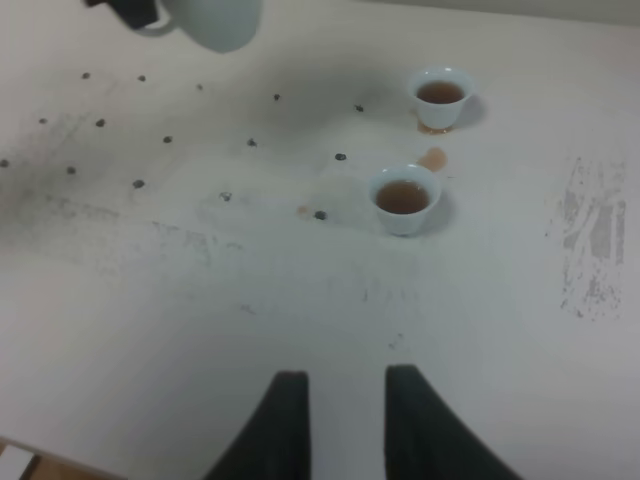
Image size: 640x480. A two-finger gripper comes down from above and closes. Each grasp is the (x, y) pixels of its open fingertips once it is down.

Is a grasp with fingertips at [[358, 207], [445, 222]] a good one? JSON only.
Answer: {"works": true}

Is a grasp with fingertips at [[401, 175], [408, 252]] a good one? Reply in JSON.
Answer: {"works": true}

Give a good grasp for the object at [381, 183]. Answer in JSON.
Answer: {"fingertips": [[352, 208], [451, 215]]}

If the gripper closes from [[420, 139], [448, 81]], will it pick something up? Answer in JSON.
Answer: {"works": true}

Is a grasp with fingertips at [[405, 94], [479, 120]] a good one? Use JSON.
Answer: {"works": true}

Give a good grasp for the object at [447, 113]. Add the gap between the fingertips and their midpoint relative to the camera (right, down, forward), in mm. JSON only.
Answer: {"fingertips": [[394, 105], [482, 112]], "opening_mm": 77, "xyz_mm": [105, -102, 452]}

